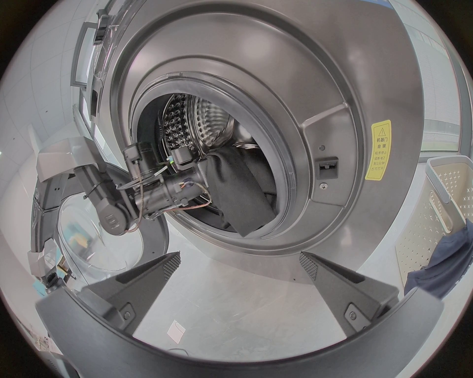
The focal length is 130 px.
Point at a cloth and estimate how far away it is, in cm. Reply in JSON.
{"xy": [237, 193], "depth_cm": 16.4}
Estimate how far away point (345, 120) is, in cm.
7.2
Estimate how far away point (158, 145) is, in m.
0.26
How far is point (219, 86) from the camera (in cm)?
9.3
